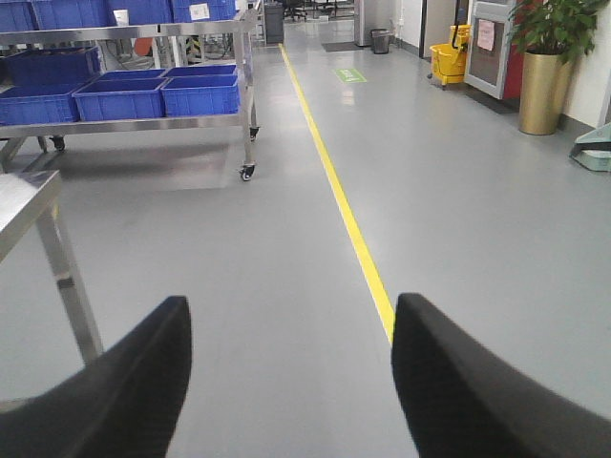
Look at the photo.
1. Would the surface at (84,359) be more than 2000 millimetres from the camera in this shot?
no
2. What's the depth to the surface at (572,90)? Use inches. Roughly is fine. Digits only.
121
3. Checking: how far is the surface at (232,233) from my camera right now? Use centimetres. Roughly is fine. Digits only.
219
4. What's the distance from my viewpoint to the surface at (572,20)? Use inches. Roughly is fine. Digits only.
110
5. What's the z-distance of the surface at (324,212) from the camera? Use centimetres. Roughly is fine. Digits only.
234
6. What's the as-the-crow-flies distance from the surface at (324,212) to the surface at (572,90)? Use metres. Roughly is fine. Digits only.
1.97
